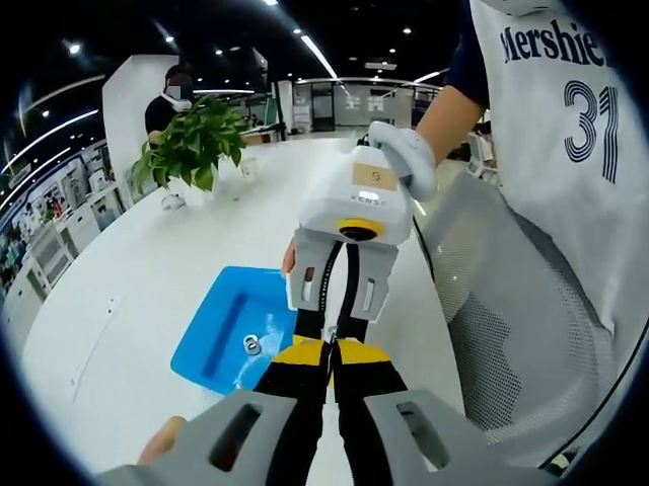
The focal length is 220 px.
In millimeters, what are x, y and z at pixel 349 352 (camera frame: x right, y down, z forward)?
(11, 54, 96)

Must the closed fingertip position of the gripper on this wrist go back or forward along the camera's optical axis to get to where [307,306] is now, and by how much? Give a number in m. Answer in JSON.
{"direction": "forward", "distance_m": 0.045}

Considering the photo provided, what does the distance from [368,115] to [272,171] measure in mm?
5537

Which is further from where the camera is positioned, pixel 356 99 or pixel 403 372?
pixel 356 99

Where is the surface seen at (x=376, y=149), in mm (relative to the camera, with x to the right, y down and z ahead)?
(31, -60, 123)

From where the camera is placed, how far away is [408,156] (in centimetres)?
11.8

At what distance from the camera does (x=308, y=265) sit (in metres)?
0.166

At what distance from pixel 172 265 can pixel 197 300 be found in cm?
14.1

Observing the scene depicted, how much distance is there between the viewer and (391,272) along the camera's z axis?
12.98 inches

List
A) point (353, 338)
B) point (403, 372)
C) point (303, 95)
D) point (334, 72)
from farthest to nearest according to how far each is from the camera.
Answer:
1. point (303, 95)
2. point (334, 72)
3. point (403, 372)
4. point (353, 338)

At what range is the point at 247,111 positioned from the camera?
5015 millimetres

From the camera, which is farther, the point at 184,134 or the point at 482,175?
the point at 482,175

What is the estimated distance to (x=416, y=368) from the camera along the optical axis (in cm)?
19.8

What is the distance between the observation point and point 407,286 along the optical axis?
1.000ft

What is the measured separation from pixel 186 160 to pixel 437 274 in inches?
25.67

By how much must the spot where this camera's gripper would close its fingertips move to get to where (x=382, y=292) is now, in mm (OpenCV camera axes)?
(41, -20, 47)

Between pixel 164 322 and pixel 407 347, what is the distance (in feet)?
1.159

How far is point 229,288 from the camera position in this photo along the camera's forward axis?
0.905ft

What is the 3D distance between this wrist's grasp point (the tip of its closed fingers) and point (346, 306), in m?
0.047

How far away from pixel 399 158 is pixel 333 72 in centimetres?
640.7

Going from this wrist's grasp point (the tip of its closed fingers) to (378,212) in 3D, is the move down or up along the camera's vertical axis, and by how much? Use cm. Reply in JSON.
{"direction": "up", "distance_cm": 7.5}

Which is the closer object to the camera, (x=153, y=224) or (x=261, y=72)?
(x=153, y=224)

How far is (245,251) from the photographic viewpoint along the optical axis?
0.394 metres

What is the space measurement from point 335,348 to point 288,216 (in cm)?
42.0

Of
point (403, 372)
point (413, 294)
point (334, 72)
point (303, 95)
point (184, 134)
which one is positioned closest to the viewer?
point (403, 372)

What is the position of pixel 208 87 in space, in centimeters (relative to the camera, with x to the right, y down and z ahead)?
(-316.8, -417.7, 387.2)

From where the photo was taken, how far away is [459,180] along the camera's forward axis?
0.321 metres
